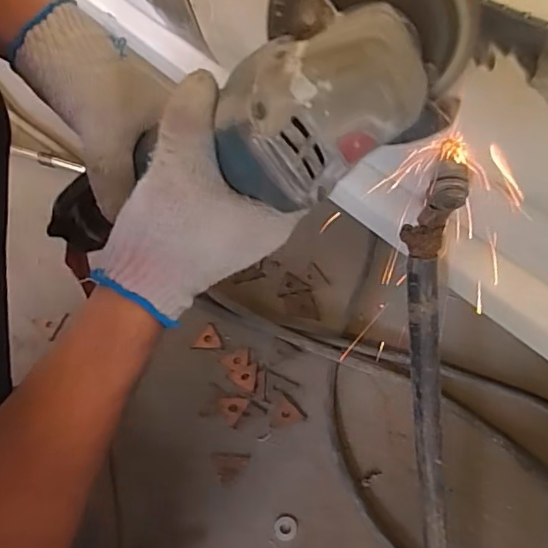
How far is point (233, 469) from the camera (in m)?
0.583
